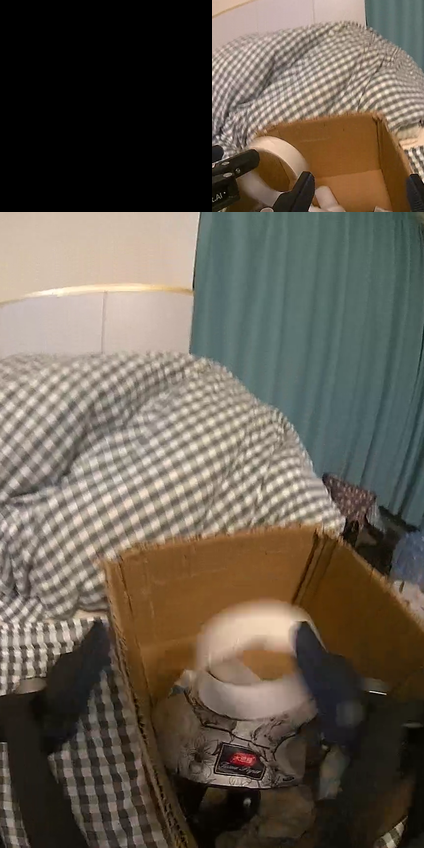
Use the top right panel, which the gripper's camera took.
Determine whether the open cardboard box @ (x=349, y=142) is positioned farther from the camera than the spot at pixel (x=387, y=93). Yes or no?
No
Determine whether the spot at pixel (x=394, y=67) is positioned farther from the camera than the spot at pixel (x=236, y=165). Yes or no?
Yes
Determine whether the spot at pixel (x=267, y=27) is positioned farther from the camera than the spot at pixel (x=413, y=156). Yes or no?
Yes
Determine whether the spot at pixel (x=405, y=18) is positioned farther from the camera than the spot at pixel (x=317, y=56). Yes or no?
Yes
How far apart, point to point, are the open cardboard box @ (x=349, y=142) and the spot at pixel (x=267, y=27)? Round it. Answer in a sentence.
Between the open cardboard box @ (x=349, y=142) and the spot at pixel (x=267, y=27), the distance is 111 cm.
